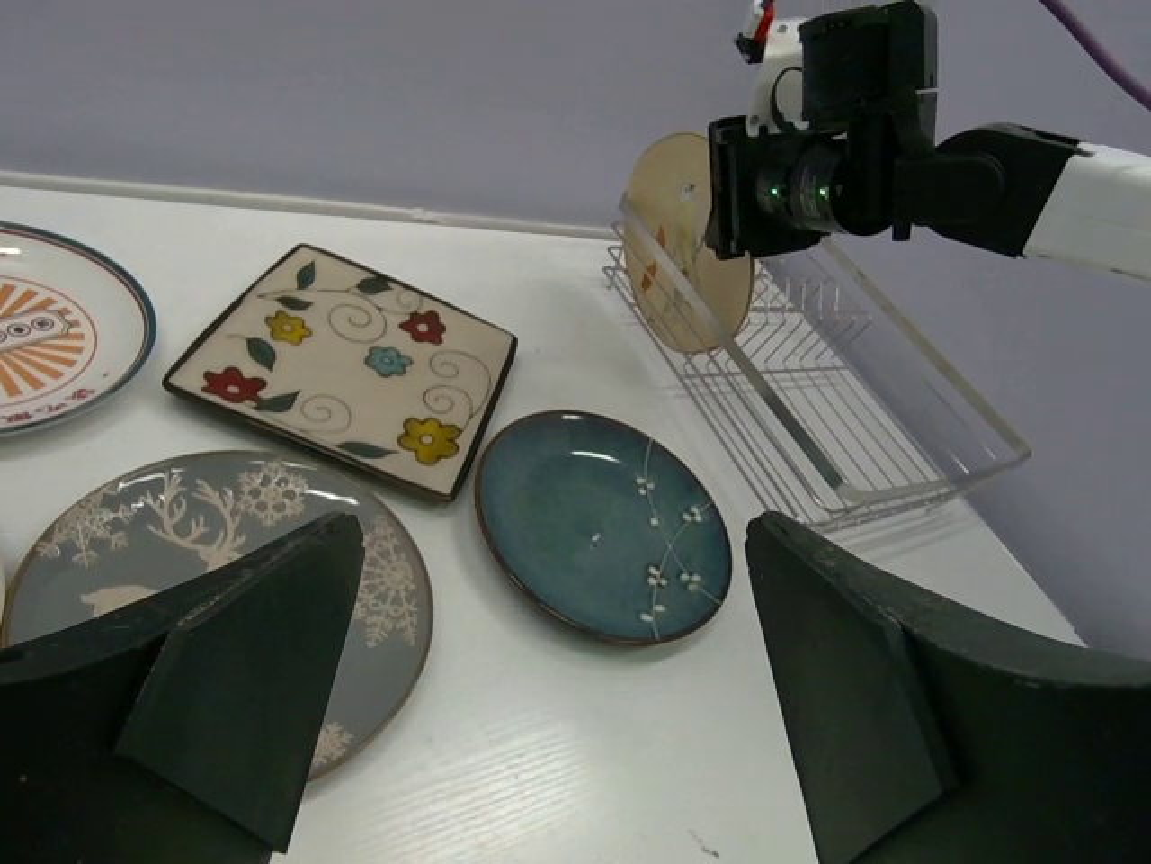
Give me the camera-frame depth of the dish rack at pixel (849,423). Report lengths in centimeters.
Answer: ~81.0 centimeters.
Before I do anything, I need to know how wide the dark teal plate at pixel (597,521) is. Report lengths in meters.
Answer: ~0.210 meters.
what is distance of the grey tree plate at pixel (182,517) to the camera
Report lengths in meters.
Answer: ~0.415 meters.
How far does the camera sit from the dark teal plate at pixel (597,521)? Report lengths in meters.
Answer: ~0.550 meters.
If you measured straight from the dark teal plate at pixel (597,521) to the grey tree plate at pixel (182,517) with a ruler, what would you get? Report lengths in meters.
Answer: ~0.285 meters.
